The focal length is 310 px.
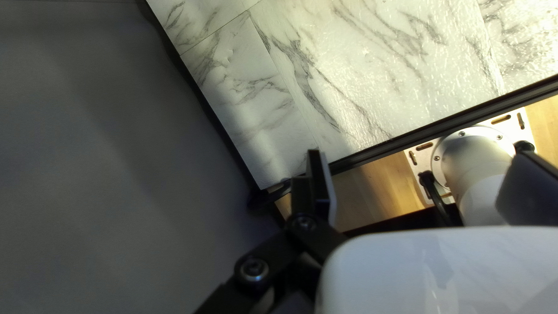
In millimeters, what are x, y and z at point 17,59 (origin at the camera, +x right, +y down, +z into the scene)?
(-302, -113, 373)

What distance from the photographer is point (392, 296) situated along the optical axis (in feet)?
0.220

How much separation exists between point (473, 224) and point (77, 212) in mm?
451

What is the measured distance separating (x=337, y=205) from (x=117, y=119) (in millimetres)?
429

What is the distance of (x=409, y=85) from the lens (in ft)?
1.713

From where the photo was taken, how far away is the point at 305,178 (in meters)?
0.136

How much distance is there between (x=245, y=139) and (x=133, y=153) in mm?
226

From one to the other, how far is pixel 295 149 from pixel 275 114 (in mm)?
77

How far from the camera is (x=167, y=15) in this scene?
1.889 feet

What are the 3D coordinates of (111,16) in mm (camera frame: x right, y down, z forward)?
(-273, -230, 529)

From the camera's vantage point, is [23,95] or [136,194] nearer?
[23,95]

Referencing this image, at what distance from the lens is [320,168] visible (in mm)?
130

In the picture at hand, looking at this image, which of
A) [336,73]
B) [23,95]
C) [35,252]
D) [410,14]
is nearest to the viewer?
[35,252]

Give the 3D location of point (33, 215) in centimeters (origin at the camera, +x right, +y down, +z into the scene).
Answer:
(-25.3, 6.0, 32.8)

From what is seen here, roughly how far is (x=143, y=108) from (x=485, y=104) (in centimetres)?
54.2

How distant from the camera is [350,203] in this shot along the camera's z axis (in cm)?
64.3

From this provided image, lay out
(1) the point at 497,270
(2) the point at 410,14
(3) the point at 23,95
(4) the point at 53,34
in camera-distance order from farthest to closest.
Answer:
(2) the point at 410,14
(4) the point at 53,34
(3) the point at 23,95
(1) the point at 497,270

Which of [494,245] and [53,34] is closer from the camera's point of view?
[494,245]

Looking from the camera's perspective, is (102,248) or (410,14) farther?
(410,14)

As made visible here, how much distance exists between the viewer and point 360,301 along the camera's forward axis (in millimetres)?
67

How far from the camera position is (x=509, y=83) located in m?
0.485

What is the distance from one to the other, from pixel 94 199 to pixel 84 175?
32mm

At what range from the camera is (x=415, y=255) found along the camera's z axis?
7.5 cm
